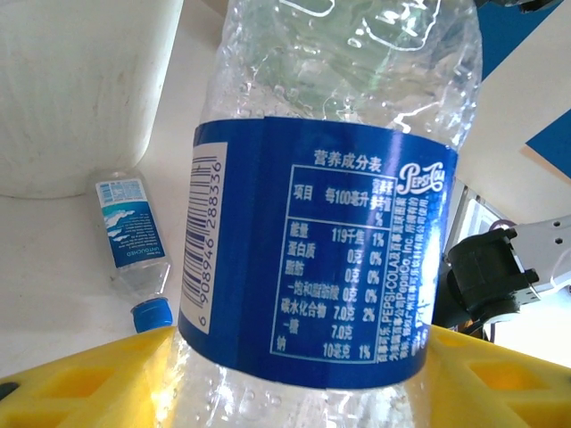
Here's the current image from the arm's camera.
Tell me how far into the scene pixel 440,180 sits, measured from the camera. 2.7 inches
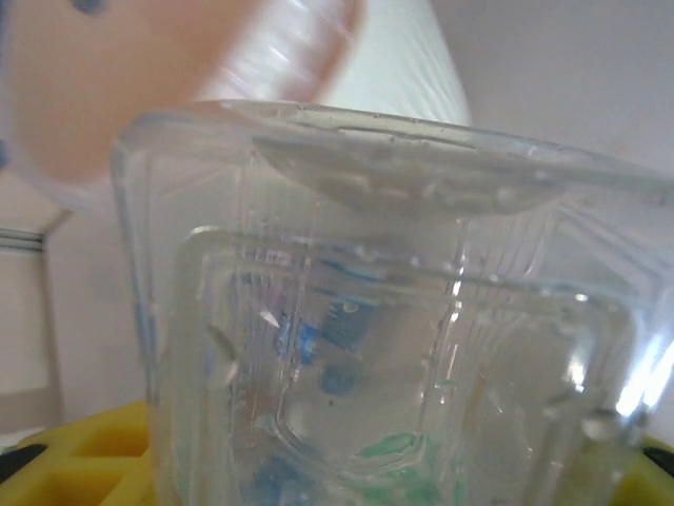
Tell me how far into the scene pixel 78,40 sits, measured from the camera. 12.0 inches
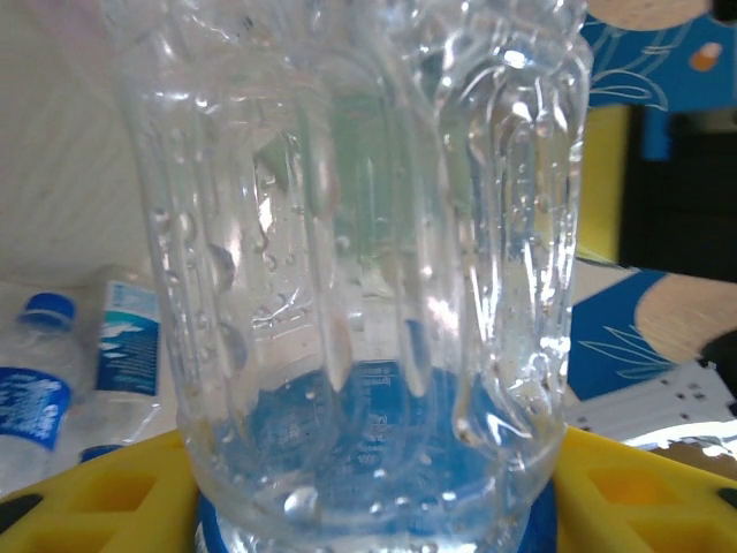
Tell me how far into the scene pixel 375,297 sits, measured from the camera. 2.6 inches
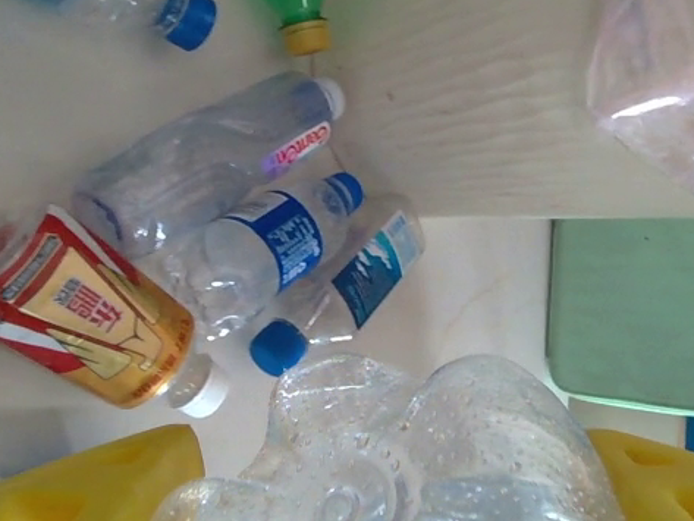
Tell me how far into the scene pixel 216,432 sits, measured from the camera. 14.2 inches
